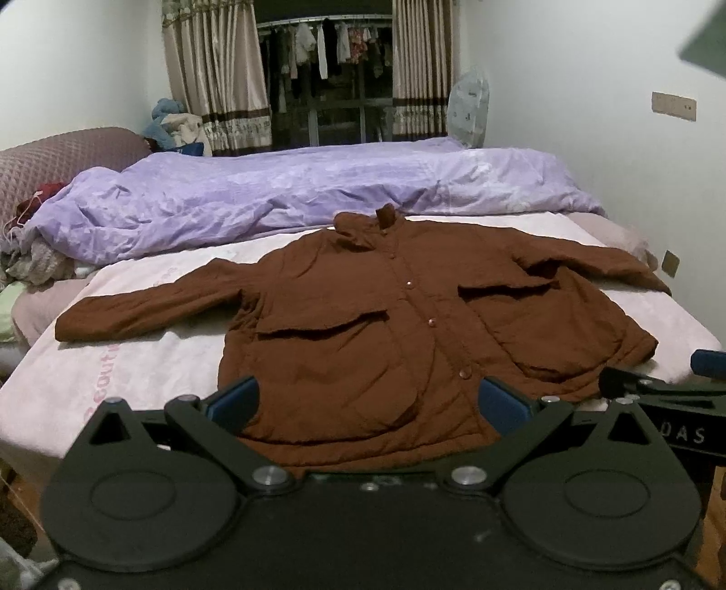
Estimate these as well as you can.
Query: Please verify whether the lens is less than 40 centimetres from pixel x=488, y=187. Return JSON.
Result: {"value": false}
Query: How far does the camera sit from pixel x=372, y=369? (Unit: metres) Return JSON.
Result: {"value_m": 0.364}
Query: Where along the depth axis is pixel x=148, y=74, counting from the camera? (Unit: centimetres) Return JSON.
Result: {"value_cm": 199.0}
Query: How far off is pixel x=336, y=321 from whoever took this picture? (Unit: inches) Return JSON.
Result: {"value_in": 16.9}
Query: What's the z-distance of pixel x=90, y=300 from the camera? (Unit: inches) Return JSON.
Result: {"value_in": 19.2}
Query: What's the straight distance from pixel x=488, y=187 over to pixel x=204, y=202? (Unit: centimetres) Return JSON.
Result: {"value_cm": 82.6}
